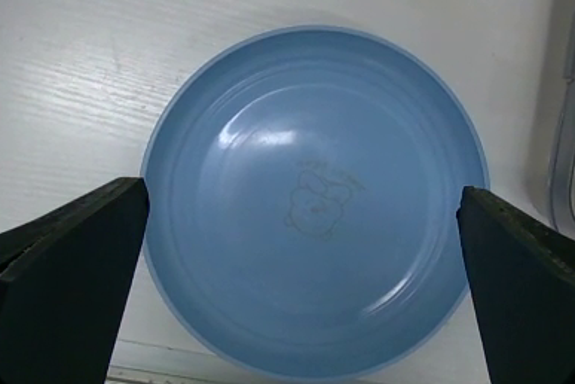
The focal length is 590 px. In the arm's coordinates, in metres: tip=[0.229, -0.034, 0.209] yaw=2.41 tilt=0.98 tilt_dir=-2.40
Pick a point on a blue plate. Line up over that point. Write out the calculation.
Blue plate: at (315, 200)
Where the gripper would land: (266, 188)
Gap right in the image ≈ 0.029 m
Gap up in the image ≈ -0.007 m
Image right, in the arm's axes = (cos(yaw), sin(yaw)) = (cos(2.41), sin(2.41)) = (-0.744, 0.668)
Image up, in the arm's axes = (-sin(yaw), cos(yaw)) = (-0.668, -0.744)
Move = gap right × image right + gap up × image up = 0.029 × (-0.744, 0.668) + (-0.007) × (-0.668, -0.744) = (-0.017, 0.025) m
Target = tip + move = (0.229, -0.034) + (-0.017, 0.025) = (0.212, -0.009) m
Distance to move = √((-0.017)² + 0.025²) = 0.030 m
Lined up already (within 0.02 m)? 0.030 ≥ 0.02, so no
